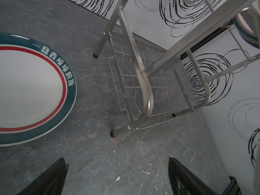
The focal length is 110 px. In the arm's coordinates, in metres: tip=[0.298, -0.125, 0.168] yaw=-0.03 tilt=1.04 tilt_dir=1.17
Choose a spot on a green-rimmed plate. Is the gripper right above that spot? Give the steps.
Green-rimmed plate: pixel (12, 88)
Where the gripper would land: (73, 161)
Offset right in the image ≈ -0.128 m
Offset up in the image ≈ 0.113 m
Image right, in the arm's axes = (cos(yaw), sin(yaw)) = (cos(-0.03), sin(-0.03)) = (1.000, -0.030)
Image up, in the arm's axes = (-sin(yaw), cos(yaw)) = (0.030, 1.000)
Move = offset right × image right + offset up × image up = -0.128 × (1.000, -0.030) + 0.113 × (0.030, 1.000) = (-0.125, 0.117) m
Goal = tip + move = (0.298, -0.125) + (-0.125, 0.117) = (0.173, -0.008) m
Distance to move = √((-0.125)² + 0.117²) = 0.171 m
Lined up (within 0.02 m)? 0.171 ≥ 0.02, so no
